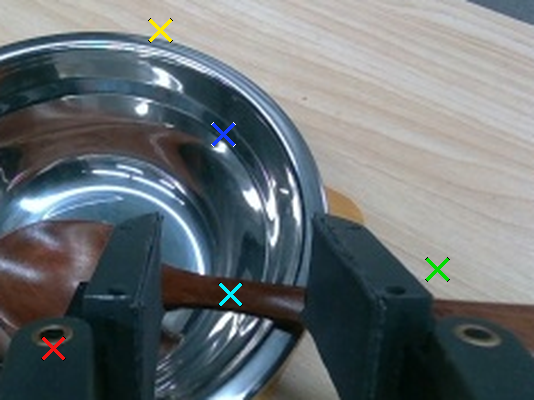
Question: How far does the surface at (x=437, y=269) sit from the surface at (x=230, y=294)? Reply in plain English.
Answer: I'd say 0.110m.

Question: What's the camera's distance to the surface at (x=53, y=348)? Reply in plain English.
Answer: Maybe 0.060m.

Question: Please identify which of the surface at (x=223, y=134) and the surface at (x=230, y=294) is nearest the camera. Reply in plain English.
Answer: the surface at (x=230, y=294)

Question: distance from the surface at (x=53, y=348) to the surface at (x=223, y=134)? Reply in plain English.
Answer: Somewhere around 0.111m.

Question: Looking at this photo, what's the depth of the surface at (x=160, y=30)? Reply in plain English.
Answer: Estimated at 0.243m.

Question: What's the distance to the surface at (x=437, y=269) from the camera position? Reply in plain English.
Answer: Estimated at 0.191m.

